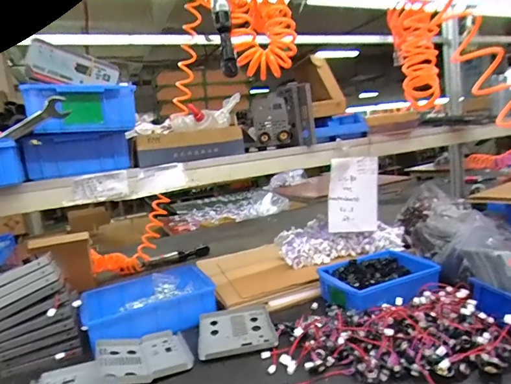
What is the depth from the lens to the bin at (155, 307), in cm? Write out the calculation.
Edge pixels: (80, 322), (215, 285)
True size parallel to the image plane ≈ 34.0 cm
Apparent size = √((215 - 80)² + (322 - 285)²) = 140 px
Focal length ≈ 370 px
Depth = focal length × true size / apparent size = 370 × 34.0 / 140 = 89.9 cm
